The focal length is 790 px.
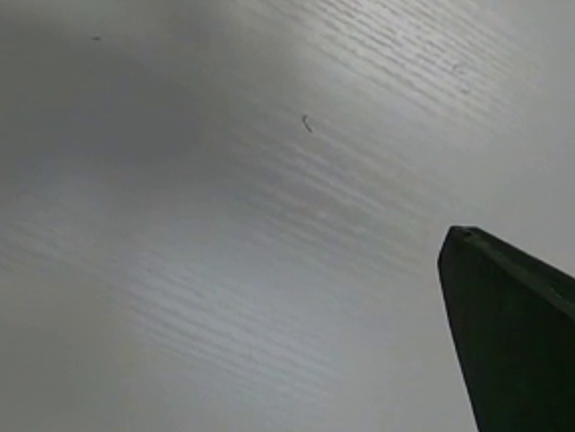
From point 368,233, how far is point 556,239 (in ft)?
0.220

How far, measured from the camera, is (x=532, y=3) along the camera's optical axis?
0.257m

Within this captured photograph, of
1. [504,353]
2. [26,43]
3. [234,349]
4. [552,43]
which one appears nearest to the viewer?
[504,353]

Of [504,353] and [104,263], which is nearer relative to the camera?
[504,353]

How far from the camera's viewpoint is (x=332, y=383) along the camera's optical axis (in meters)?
0.298

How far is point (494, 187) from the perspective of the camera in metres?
0.278

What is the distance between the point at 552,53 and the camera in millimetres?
264

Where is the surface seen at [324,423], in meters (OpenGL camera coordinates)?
(0.013, -0.076, -0.303)

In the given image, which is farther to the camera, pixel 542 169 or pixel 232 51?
pixel 542 169

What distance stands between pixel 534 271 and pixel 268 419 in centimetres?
19.7

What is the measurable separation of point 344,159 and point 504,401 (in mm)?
151

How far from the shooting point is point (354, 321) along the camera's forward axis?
0.951 ft

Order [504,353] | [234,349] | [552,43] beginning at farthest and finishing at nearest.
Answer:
1. [234,349]
2. [552,43]
3. [504,353]

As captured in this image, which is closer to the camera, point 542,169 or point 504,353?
point 504,353

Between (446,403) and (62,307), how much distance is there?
0.145 metres

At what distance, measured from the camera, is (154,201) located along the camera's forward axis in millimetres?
265

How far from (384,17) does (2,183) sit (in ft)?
0.451

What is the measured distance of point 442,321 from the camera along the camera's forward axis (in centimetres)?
29.4

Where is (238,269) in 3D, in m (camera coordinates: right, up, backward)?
(-0.018, -0.018, -0.277)

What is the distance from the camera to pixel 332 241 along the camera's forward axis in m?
0.278

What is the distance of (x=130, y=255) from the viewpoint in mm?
271

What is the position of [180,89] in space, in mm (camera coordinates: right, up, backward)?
(-35, 42, -253)

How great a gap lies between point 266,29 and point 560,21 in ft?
0.316
